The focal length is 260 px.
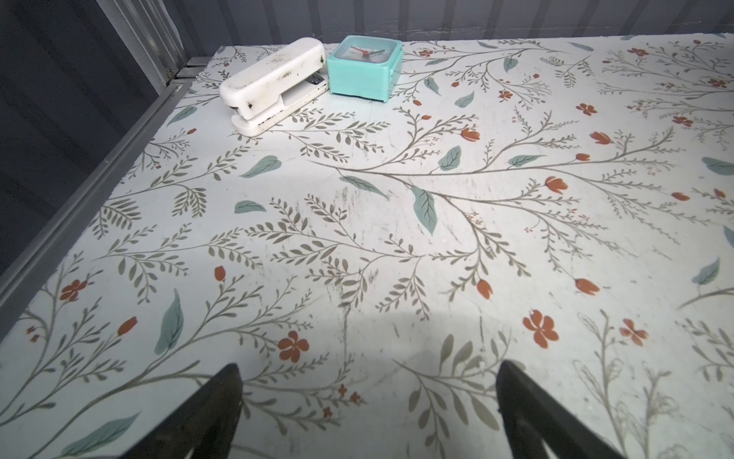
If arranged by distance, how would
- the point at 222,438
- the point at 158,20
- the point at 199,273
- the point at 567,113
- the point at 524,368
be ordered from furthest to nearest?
the point at 158,20 > the point at 567,113 > the point at 199,273 > the point at 524,368 > the point at 222,438

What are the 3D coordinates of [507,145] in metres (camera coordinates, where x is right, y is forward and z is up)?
(0.114, 0.209, 0.064)

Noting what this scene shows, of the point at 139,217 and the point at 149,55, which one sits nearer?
the point at 139,217

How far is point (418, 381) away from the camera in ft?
0.40

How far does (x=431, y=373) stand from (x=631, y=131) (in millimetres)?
254

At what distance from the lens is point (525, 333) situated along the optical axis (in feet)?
0.43

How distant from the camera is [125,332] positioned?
13.8cm

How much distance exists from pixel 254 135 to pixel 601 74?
35.0 cm

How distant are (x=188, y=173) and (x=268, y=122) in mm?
75

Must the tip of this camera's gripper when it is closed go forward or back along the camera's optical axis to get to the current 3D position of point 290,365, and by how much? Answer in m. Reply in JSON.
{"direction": "forward", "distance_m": 0.031}

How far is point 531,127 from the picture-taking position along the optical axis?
0.22m

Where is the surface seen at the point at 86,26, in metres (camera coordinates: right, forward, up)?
(-0.295, 0.271, 0.201)

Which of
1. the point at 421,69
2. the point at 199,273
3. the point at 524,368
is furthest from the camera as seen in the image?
the point at 421,69

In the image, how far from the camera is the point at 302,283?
150mm

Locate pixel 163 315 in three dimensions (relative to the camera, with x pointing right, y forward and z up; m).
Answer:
(-0.113, 0.142, -0.045)

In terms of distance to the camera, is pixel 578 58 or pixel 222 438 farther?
pixel 578 58

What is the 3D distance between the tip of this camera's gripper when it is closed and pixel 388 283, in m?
0.06

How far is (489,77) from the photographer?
268mm

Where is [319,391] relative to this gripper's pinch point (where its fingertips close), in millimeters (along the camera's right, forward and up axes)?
(-22, 25, -21)

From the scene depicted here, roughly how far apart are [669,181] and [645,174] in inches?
0.56

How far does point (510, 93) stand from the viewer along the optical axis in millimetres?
250

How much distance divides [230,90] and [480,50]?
27.6cm

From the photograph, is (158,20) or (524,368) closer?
(524,368)

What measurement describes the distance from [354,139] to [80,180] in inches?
11.22

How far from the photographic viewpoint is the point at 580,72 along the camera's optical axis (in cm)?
26.9

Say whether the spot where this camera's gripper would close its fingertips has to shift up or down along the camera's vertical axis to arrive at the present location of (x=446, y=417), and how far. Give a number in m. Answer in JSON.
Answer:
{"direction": "down", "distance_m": 0.027}

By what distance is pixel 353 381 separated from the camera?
0.12 m
